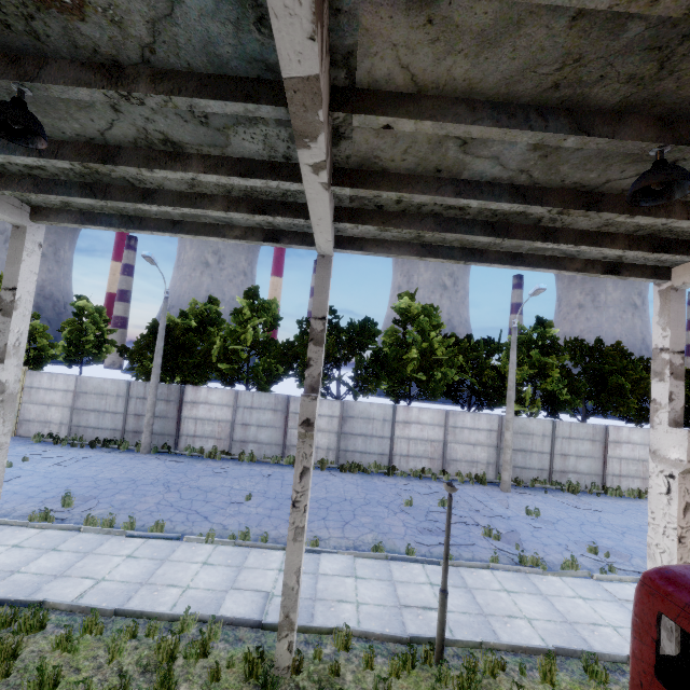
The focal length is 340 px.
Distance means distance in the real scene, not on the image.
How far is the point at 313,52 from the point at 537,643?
1068 cm

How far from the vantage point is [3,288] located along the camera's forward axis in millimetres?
6664

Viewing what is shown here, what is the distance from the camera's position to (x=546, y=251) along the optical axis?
6.70 metres

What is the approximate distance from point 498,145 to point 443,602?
773 cm

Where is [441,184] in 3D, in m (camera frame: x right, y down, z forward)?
(1.34, -2.23, 4.80)

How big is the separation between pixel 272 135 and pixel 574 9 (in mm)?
3155

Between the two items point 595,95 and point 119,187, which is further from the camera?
point 119,187

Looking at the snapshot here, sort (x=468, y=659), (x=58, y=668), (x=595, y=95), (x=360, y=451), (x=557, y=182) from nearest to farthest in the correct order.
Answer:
(x=595, y=95) → (x=557, y=182) → (x=58, y=668) → (x=468, y=659) → (x=360, y=451)

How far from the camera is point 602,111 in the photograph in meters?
3.56

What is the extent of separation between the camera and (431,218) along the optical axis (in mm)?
5785

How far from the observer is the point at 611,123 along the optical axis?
3.56 meters

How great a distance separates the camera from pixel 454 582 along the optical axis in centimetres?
927

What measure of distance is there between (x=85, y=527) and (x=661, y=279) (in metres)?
15.7

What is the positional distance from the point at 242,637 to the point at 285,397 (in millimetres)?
13341

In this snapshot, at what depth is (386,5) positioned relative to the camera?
2797mm

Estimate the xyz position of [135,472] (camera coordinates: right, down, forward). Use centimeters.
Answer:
(-938, 571, 1543)

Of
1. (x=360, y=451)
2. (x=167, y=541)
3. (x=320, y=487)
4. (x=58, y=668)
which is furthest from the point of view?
(x=360, y=451)

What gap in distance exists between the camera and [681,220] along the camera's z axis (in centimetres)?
481

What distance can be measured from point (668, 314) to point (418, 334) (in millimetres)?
16843

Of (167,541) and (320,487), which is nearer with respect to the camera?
(167,541)

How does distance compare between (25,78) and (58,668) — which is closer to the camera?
(25,78)

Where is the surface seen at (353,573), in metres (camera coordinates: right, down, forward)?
(0.22, 6.11, 9.25)

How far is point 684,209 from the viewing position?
4.81m
